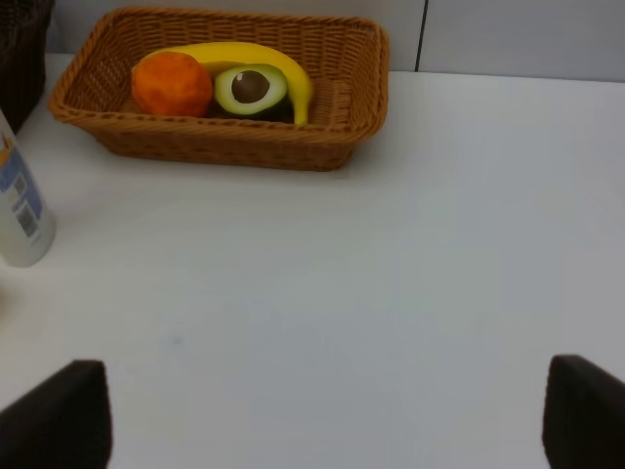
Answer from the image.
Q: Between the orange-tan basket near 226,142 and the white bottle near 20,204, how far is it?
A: 0.173m
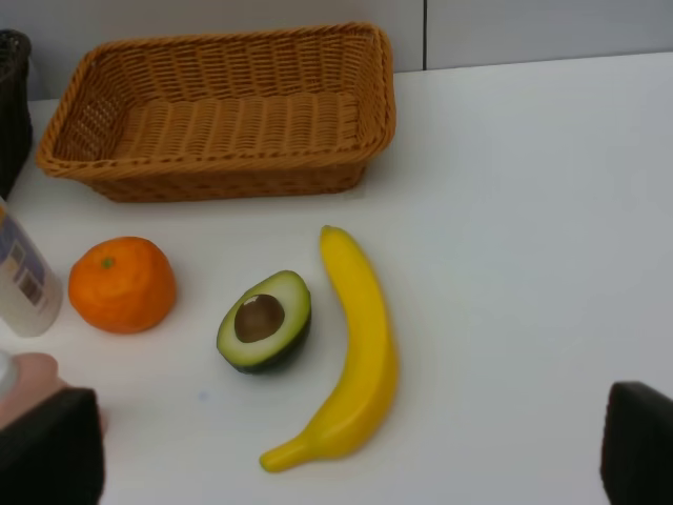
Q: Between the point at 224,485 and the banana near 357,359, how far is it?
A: 0.113m
